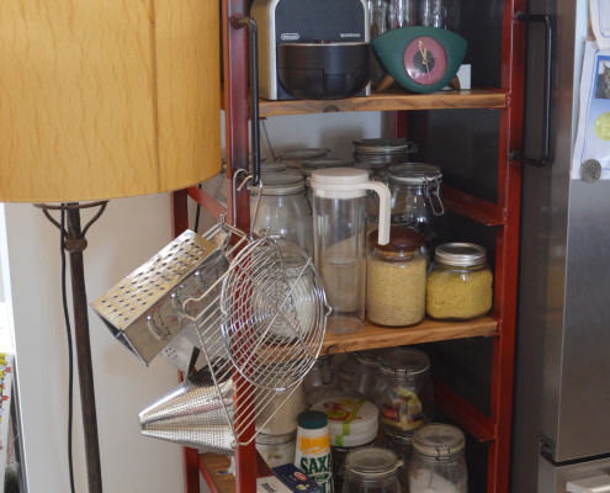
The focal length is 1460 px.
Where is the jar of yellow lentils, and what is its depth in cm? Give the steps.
Pixel: (459, 282)
Edges: (454, 319), (465, 243)
Size in pixels = √((465 - 454)² + (319 - 243)²) = 77 px
Actual size ≈ 12.8 cm
Depth = focal length · actual size / size in pixels = 1460 · 12.8 / 77 = 242.7 cm
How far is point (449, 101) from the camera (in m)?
2.307
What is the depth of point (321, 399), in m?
2.664
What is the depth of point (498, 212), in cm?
241.7
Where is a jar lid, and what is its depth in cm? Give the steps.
Pixel: (350, 418)
Edges: (313, 404), (376, 429)
Size in pixels = √((376 - 313)² + (429 - 404)²) = 68 px
Actual size ≈ 11.9 cm
Depth = focal length · actual size / size in pixels = 1460 · 11.9 / 68 = 255.5 cm
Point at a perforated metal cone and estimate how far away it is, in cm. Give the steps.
Pixel: (199, 438)
Edges: (142, 433), (233, 440)
Size in pixels = √((233 - 142)² + (440 - 433)²) = 91 px
Actual size ≈ 14.2 cm
Depth = focal length · actual size / size in pixels = 1460 · 14.2 / 91 = 227.8 cm
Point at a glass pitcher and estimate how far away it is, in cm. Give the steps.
Pixel: (344, 239)
Edges: (344, 332), (345, 168)
Size in pixels = √((345 - 344)² + (332 - 168)²) = 164 px
Actual size ≈ 27.1 cm
Depth = focal length · actual size / size in pixels = 1460 · 27.1 / 164 = 241.3 cm
